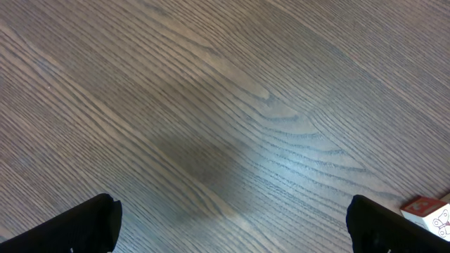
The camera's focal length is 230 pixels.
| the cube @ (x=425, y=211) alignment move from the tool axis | right: 8 inches, down: 4 inches |
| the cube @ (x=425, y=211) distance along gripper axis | 4 inches |
